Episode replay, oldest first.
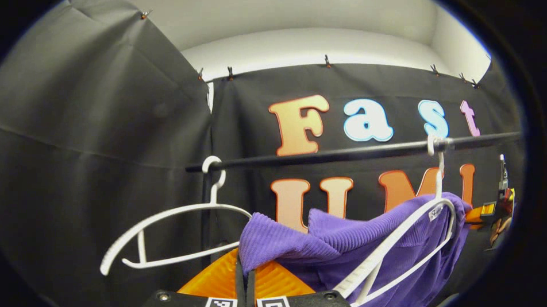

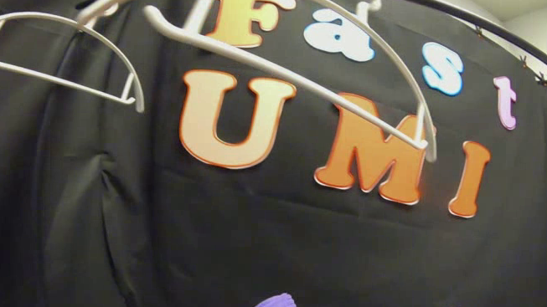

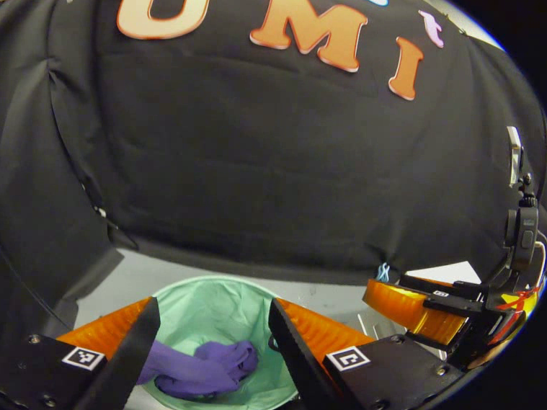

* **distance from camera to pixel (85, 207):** 61.5cm.
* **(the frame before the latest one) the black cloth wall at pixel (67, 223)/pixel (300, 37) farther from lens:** Pixel (300, 37).
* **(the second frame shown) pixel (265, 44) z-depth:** 79.8cm.
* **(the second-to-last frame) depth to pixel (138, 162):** 76.5cm.
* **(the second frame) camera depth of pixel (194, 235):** 74.3cm.
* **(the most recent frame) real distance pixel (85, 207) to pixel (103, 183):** 12.5cm.
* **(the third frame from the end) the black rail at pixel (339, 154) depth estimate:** 21.9cm.
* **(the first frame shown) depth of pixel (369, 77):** 80.7cm.
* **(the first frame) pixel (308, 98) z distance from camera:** 85.5cm.
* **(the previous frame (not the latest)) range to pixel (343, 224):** 74.1cm.
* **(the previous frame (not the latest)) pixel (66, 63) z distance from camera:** 51.6cm.
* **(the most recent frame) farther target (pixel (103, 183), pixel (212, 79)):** Pixel (103, 183).
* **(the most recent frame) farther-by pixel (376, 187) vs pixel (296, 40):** 31.3cm.
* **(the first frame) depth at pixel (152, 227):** 38.9cm.
